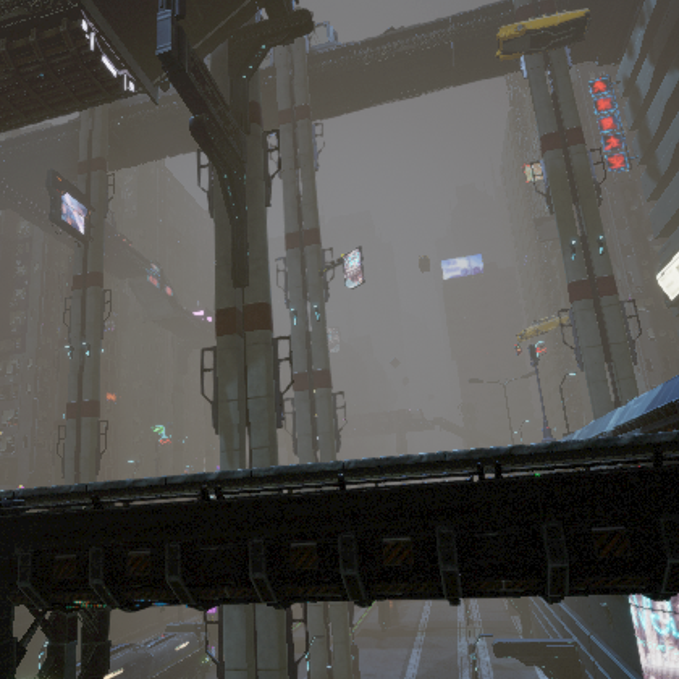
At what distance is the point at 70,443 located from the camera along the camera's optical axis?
31.7 metres

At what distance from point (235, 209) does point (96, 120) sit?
26134mm

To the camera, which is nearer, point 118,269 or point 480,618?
point 480,618

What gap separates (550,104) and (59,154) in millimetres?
37111

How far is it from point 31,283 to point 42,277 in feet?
4.96

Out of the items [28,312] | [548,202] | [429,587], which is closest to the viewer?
[429,587]

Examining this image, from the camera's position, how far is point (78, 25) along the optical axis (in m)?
18.8

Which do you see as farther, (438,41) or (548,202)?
(438,41)

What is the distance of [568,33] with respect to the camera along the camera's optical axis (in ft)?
94.1

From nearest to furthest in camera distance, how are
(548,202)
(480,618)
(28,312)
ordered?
(548,202), (480,618), (28,312)

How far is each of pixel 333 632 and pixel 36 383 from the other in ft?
157

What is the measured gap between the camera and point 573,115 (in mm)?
31062

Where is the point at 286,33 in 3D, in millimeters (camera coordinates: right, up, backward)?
(-2243, 12445, -22376)

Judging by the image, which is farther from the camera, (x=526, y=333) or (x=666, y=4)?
(x=526, y=333)

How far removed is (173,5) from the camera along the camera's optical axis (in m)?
16.6

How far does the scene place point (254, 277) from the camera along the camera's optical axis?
2002cm

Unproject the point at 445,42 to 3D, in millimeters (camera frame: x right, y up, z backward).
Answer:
(6965, 19663, -37032)

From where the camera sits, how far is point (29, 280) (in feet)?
201

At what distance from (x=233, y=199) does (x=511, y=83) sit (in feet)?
259

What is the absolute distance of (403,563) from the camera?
22.5 feet

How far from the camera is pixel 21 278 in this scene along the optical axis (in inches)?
2427

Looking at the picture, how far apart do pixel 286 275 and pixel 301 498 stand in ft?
85.4

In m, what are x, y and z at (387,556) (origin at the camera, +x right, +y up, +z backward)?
(0.64, -3.01, -6.91)
